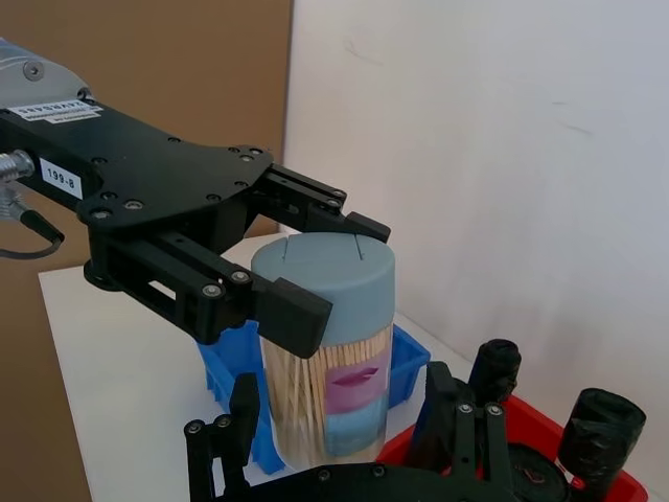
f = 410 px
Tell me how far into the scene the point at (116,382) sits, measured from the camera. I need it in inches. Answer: 19.9 in.
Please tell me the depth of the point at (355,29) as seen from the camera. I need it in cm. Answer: Roughly 67.0 cm.
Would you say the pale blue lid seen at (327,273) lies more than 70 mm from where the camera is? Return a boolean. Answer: True
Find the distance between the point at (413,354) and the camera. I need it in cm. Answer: I'd estimate 52.8 cm.
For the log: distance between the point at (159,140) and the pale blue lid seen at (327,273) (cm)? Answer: That's roughly 9.3 cm.
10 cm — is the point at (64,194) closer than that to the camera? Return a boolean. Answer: False
